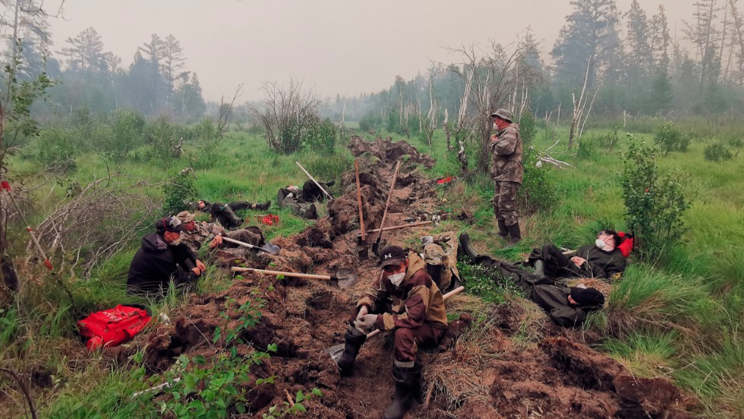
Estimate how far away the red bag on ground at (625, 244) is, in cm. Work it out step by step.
Opposite edges: (625, 232), (626, 258)
Actual size ≈ 32.7 cm
Apparent size = √((626 - 625)² + (258 - 232)²) = 26 px
Focal length ≈ 360 px
Distance = focal length × actual size / apparent size = 360 × 32.7 / 26 = 452.8 cm
